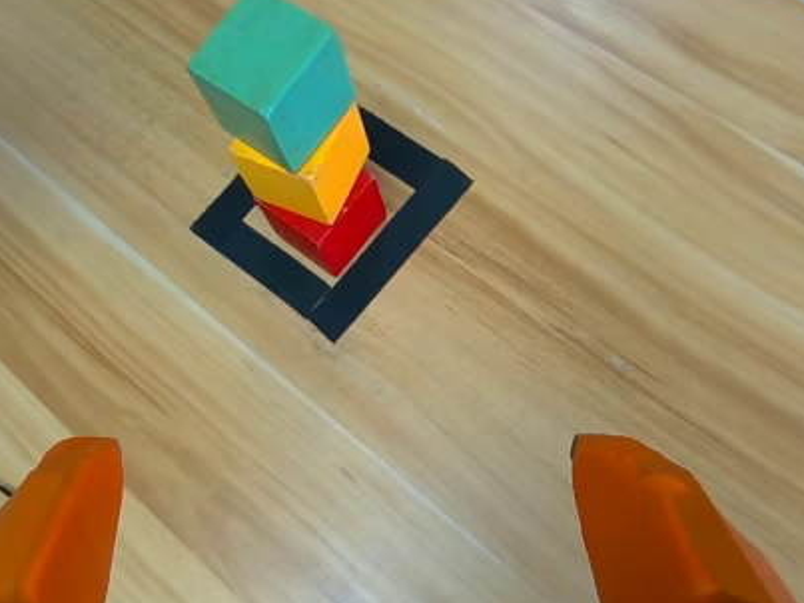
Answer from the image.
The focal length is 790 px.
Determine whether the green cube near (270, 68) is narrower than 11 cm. Yes.
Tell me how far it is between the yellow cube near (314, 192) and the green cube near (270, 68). Just about 5.5 cm.
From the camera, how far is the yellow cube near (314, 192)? 31.5 cm or so.
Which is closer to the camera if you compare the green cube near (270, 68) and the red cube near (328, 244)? It's the green cube.
